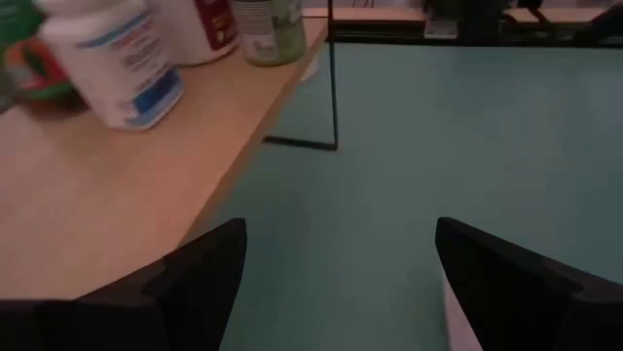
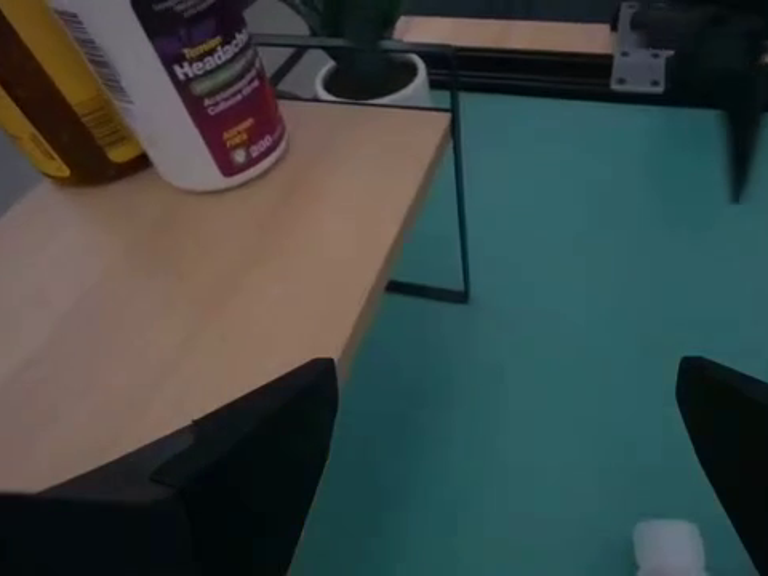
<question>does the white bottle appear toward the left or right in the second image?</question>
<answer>Left.</answer>
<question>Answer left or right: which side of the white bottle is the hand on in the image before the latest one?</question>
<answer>Right.</answer>
